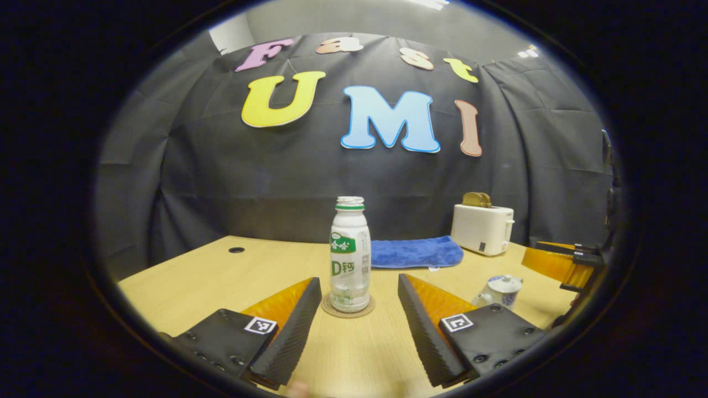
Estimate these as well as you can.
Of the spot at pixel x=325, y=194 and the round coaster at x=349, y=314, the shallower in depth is the round coaster at x=349, y=314.
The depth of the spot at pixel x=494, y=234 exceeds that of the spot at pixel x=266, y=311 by 0.347 m.
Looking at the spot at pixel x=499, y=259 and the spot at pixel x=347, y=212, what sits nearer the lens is the spot at pixel x=347, y=212.
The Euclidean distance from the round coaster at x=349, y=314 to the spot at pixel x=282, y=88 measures 0.891 m.
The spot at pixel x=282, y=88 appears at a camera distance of 0.570 m.
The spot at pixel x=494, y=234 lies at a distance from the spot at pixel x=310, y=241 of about 0.644 m.
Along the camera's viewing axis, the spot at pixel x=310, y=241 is 0.625 m out.
